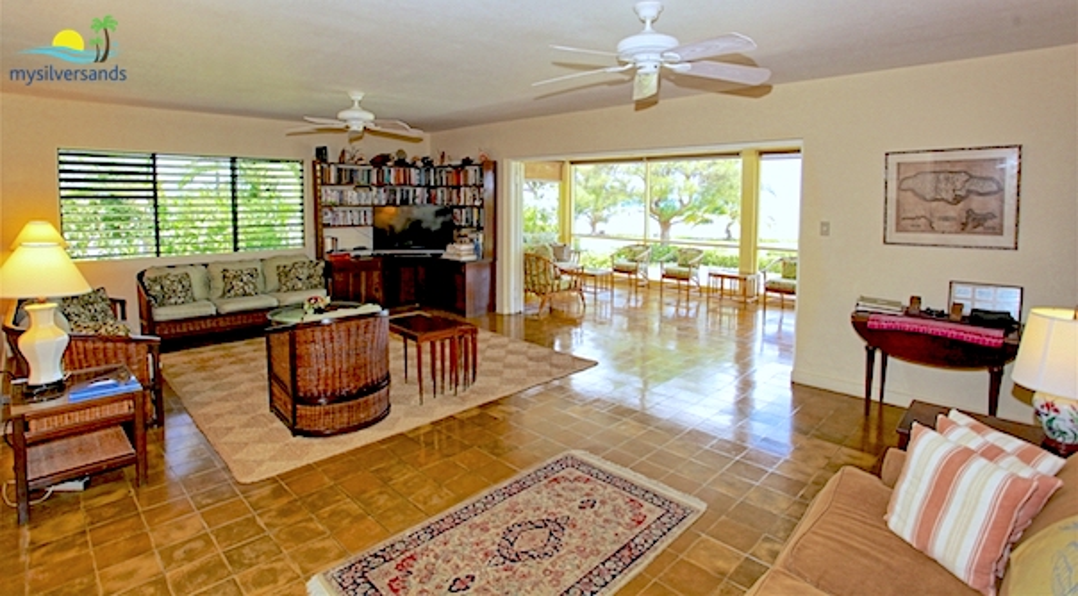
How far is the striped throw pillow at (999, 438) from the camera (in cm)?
200.8
